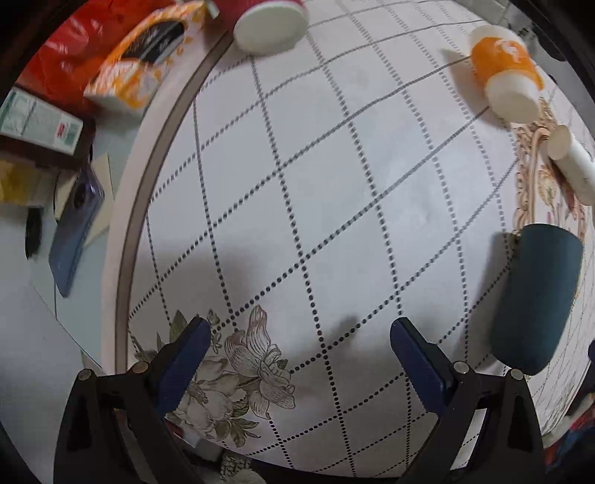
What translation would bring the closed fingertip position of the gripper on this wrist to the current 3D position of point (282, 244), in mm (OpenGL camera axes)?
(-10, 40, -18)

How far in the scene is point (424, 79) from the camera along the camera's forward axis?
0.447 feet

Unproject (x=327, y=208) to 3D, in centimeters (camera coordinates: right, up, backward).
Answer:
(1.9, 2.9, -14.6)

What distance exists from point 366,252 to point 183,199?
5.37 inches

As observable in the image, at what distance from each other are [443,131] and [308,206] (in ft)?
0.422

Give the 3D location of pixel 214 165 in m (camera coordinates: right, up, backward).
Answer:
(-0.062, 0.064, -0.152)

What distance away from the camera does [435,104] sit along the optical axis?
13.7 centimetres

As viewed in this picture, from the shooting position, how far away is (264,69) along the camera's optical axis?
5.78 inches

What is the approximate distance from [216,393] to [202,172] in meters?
0.176

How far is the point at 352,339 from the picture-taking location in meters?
0.146

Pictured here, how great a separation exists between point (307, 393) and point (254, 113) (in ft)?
0.705

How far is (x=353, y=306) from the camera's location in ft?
0.479

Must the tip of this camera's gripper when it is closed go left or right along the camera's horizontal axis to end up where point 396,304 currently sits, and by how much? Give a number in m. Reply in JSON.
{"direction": "right", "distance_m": 0.067}

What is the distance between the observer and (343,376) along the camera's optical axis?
14.7 centimetres

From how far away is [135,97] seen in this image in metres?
0.128

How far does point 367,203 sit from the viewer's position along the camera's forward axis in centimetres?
14.4

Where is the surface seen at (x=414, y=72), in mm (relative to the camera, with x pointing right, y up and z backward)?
(103, 162, -137)

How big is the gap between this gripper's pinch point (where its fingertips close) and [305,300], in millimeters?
19

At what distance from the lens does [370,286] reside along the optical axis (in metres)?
0.145

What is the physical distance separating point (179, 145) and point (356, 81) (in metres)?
0.153

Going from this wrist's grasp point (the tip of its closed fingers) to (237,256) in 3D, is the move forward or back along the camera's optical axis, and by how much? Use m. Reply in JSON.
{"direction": "forward", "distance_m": 0.021}

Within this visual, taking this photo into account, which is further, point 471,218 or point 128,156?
point 128,156

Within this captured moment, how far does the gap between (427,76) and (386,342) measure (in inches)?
9.02
